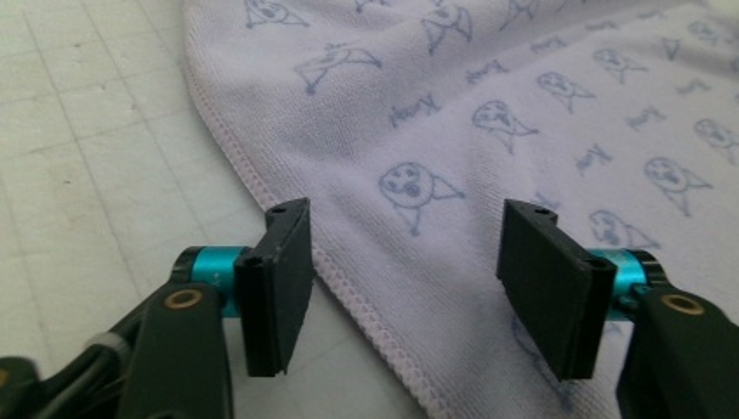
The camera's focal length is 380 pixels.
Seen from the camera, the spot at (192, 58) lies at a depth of 12.7 cm.
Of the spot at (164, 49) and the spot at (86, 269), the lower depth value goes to the spot at (86, 269).
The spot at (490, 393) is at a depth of 8.3 cm.
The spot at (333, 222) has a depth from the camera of 9.6 cm.
